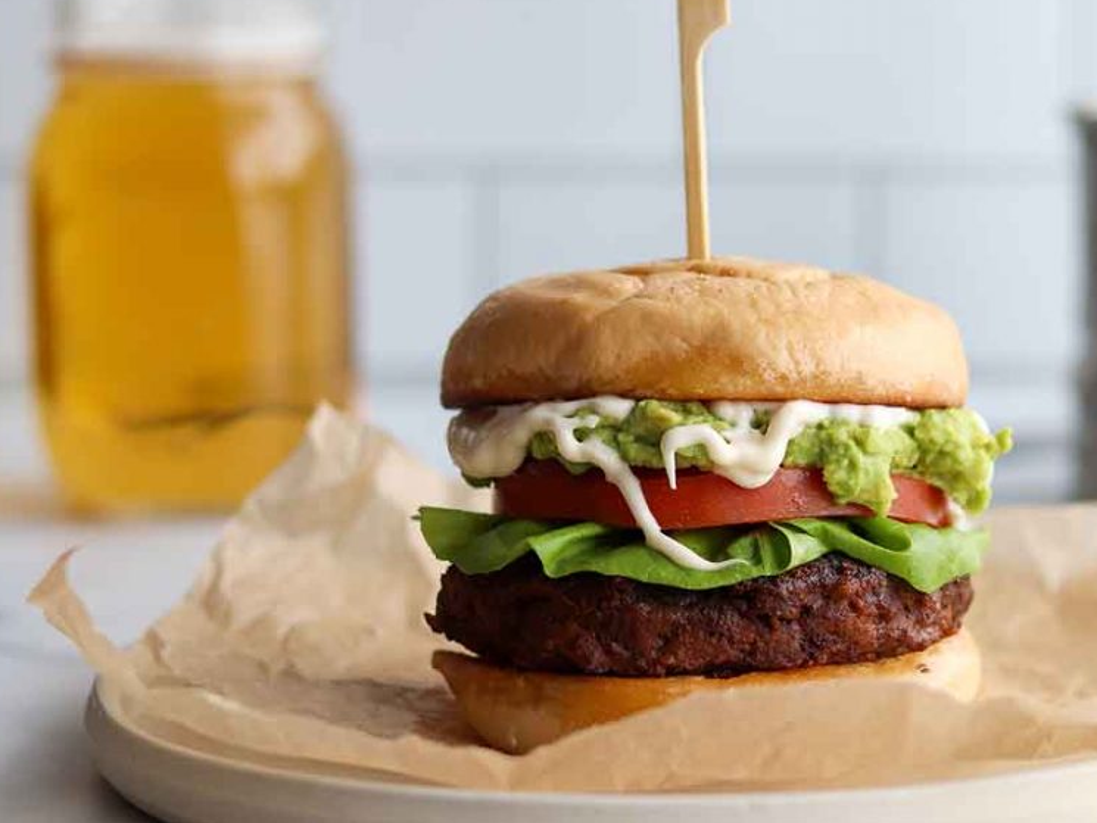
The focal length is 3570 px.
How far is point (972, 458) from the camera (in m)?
0.675
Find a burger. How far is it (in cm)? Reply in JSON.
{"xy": [706, 493], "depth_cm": 65.0}
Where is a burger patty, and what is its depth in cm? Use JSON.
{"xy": [694, 620], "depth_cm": 65.0}
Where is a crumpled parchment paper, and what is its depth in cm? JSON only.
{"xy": [383, 704], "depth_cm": 69.7}
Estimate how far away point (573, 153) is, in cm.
114.7
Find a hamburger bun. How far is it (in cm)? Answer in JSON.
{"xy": [616, 698], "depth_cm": 64.8}
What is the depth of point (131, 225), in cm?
93.7
